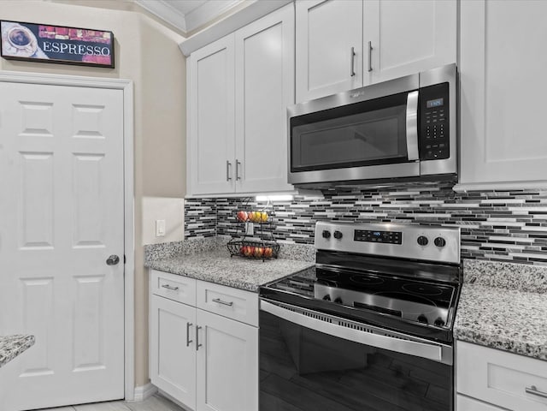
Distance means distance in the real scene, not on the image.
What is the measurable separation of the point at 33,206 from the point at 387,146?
7.03ft

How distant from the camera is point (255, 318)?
1.51 metres

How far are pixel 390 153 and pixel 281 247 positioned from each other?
1.08 metres

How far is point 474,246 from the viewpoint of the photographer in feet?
4.94

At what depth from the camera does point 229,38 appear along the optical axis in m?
2.05

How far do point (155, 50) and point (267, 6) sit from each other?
2.91ft

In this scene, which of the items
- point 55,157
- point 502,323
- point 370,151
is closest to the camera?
point 502,323

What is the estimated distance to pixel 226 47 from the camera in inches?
81.7

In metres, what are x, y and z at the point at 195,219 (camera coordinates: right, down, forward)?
(-0.63, 0.11, 2.49)

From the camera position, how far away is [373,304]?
120 centimetres

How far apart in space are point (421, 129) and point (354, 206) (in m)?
0.70

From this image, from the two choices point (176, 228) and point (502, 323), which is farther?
point (176, 228)

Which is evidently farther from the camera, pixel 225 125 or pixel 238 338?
pixel 225 125

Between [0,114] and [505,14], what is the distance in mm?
2682

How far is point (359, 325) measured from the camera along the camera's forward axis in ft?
3.74

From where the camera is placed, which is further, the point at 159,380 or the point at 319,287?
the point at 159,380

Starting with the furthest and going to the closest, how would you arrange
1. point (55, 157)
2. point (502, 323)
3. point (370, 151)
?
point (55, 157)
point (370, 151)
point (502, 323)

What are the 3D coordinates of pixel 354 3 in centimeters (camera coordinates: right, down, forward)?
(39, -98, 151)

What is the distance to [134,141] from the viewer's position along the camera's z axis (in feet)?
7.02

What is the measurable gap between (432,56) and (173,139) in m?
1.74

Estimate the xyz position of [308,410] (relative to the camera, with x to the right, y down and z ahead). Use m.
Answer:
(0.14, 0.83, 1.26)

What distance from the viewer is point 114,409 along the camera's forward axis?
203cm

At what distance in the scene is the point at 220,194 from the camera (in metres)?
2.13
